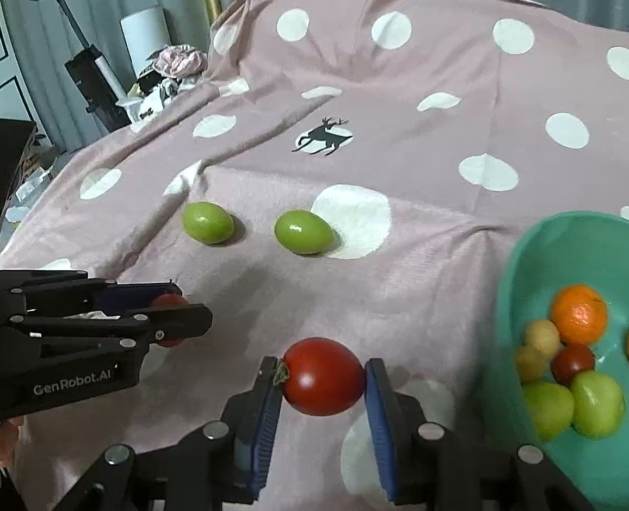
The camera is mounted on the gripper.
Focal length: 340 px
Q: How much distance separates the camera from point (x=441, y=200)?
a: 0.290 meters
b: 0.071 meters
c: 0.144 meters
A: a
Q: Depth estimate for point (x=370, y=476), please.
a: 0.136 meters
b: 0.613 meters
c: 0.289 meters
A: a
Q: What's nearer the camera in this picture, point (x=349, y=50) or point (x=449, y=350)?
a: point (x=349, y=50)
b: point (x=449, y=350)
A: b
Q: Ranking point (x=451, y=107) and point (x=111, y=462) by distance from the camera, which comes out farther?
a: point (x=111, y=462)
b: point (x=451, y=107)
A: b
